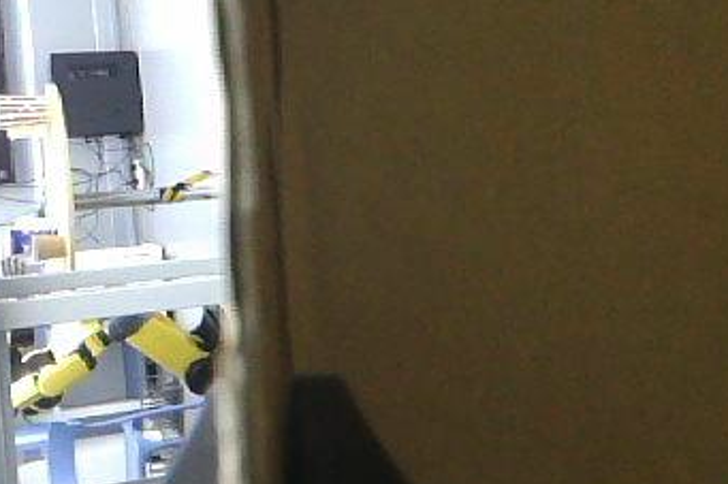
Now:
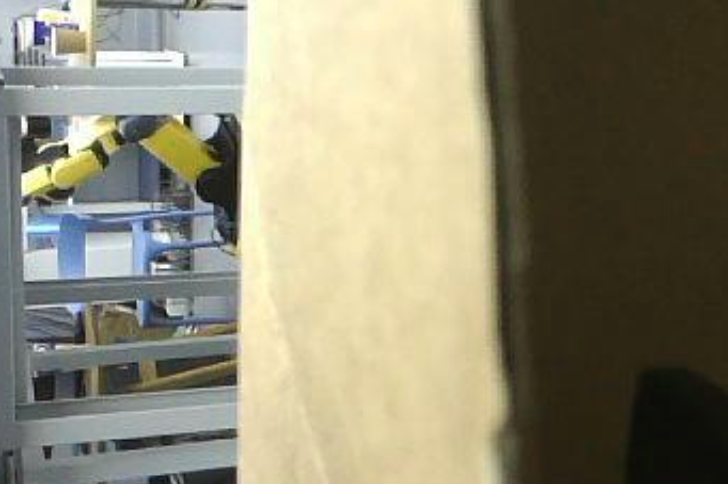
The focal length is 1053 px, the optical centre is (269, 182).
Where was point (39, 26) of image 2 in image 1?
[17, 235]
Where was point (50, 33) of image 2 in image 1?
[29, 240]
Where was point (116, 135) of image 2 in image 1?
[101, 335]
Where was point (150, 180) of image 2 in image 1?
[137, 377]
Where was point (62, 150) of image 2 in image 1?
[48, 356]
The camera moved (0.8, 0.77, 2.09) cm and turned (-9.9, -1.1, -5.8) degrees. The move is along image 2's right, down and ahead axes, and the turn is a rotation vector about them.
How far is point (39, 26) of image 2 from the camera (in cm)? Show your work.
Same point in image 1: (17, 235)
Lens distortion: small
Corrected for the turn = (17, 235) rotated by (9.9, 1.1, 5.8) degrees = (41, 28)
Shift in x = 41 - 39 = 2 px, too small to triangulate
Depth ~ 546.7 cm
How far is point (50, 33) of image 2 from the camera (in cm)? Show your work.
Same point in image 1: (29, 240)
Lens distortion: small
Corrected for the turn = (29, 240) rotated by (9.9, 1.1, 5.8) degrees = (53, 34)
Shift in x = 53 - 50 = 3 px, too small to triangulate
Depth ~ 535.6 cm
